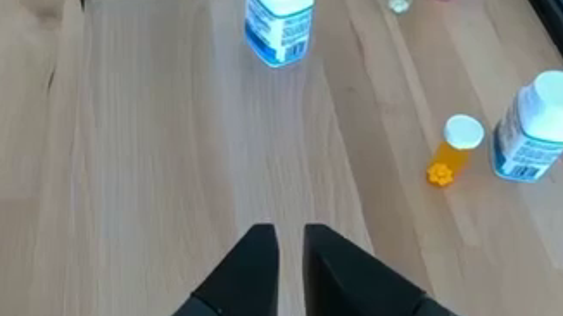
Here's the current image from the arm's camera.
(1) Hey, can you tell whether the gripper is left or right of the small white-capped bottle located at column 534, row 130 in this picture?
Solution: Left
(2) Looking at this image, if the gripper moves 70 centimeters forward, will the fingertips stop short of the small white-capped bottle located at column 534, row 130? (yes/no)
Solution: No
